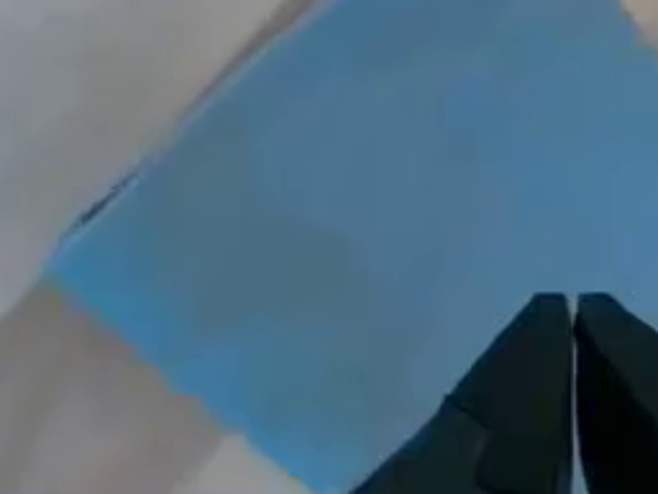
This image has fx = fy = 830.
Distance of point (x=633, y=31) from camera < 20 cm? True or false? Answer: True.
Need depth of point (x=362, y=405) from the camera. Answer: About 16.1 cm.
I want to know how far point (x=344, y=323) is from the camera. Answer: About 15.7 cm.
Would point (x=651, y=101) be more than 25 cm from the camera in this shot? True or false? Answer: False.
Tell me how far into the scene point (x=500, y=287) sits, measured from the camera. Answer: About 16.3 cm.
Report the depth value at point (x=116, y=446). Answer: About 15.2 cm.
